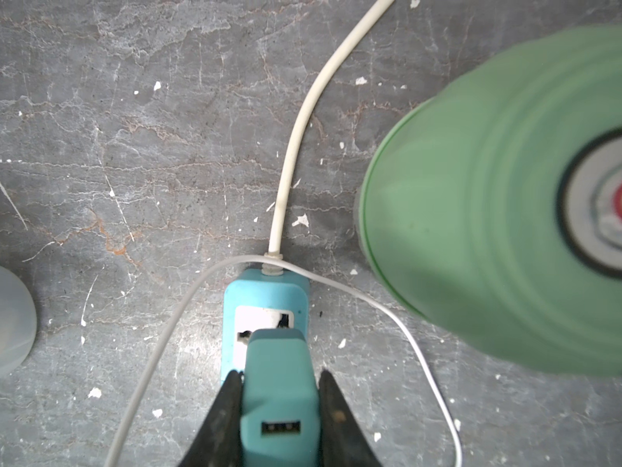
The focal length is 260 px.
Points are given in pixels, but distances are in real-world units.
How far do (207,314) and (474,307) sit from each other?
160 mm

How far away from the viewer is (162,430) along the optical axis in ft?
0.589

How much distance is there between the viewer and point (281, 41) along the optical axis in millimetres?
166

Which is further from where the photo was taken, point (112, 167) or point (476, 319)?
point (112, 167)

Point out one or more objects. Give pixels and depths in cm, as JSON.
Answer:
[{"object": "teal adapter", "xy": [275, 404], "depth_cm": 7.2}]

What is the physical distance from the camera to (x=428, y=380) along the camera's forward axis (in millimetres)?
174

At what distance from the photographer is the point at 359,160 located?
0.553ft

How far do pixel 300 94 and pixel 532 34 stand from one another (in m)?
0.135

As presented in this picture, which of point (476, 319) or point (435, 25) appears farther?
point (435, 25)

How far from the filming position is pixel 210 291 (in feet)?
0.572

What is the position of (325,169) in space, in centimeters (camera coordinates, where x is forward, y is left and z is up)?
(16.9, -0.8, 3.8)

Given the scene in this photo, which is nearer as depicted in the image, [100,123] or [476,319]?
[476,319]

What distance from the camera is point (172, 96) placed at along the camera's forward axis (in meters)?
0.169

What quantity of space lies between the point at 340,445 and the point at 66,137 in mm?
242

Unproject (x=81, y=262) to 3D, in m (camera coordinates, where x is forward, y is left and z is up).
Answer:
(0.176, 0.169, -0.020)

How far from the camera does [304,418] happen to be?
2.86 inches

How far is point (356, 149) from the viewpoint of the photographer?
0.552 ft

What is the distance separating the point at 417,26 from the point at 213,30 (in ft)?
0.420
